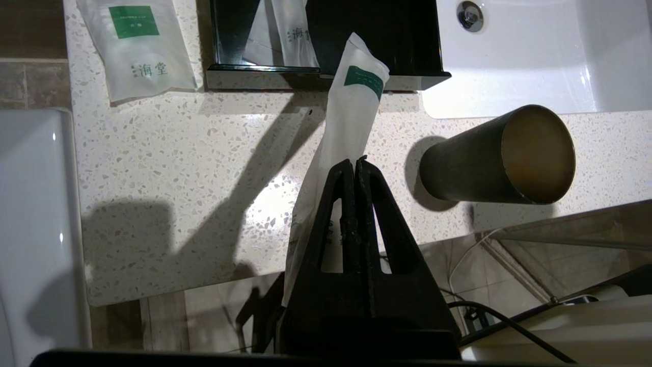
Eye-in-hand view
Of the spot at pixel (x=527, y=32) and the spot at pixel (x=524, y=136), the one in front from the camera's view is the spot at pixel (x=524, y=136).
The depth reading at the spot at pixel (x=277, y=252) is 0.295 m.
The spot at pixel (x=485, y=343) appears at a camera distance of 0.380 m.
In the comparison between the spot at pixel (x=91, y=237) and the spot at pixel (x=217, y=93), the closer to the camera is the spot at pixel (x=91, y=237).
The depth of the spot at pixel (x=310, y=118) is 0.314 m.
